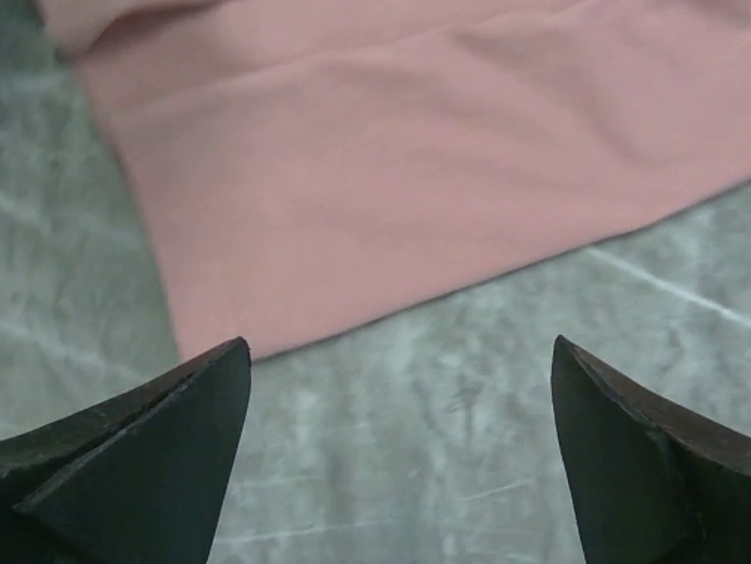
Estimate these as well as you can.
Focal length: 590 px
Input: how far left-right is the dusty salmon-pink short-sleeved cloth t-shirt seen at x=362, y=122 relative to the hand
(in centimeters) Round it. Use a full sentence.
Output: Compared with the fingertips, the dusty salmon-pink short-sleeved cloth t-shirt seen at x=362, y=122 sits off to the side by 2 cm to the left.
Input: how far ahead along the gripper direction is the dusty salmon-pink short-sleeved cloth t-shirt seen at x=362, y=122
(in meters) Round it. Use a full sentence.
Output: The axial distance from the jaws to the dusty salmon-pink short-sleeved cloth t-shirt seen at x=362, y=122 is 0.14 m.
